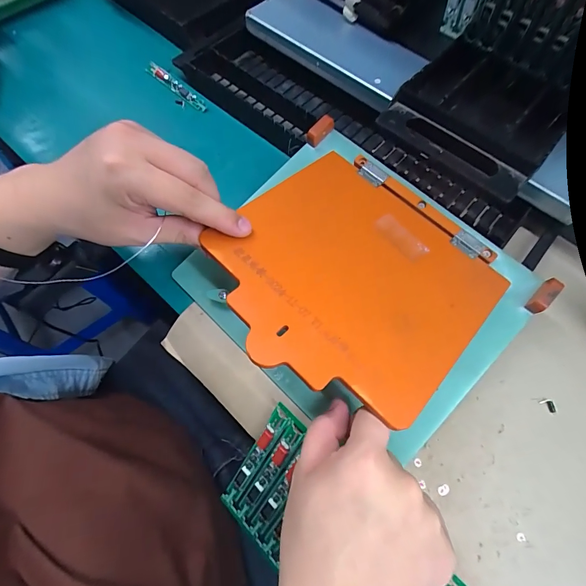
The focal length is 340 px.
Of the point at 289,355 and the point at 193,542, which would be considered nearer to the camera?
the point at 289,355

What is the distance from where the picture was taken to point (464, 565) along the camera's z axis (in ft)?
0.801

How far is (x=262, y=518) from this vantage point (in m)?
0.283

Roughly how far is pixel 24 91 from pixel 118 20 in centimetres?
18.4

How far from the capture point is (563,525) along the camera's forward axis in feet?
0.836

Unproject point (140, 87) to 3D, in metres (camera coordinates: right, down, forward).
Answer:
(-0.212, -0.286, 0.472)

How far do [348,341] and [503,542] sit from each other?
192mm

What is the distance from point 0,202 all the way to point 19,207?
2.1 centimetres

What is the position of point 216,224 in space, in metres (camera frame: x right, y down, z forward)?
(-0.054, -0.049, 0.242)

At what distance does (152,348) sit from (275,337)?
30.7 centimetres

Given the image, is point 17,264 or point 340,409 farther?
point 17,264

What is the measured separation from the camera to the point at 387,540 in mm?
177

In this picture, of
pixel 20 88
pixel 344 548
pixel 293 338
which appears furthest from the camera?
pixel 20 88

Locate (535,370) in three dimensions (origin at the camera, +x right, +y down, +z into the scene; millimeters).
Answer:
(211, 68, 295)

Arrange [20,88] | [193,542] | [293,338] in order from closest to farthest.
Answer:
[293,338] → [193,542] → [20,88]

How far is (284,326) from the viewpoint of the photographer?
0.230 m

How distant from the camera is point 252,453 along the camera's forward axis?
0.286m

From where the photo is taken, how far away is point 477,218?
34.7cm

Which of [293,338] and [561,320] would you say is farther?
[561,320]

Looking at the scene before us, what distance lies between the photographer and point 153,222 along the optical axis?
0.835 ft

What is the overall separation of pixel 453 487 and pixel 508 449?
0.057 metres

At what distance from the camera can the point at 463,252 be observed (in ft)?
0.937

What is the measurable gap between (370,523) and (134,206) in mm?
242
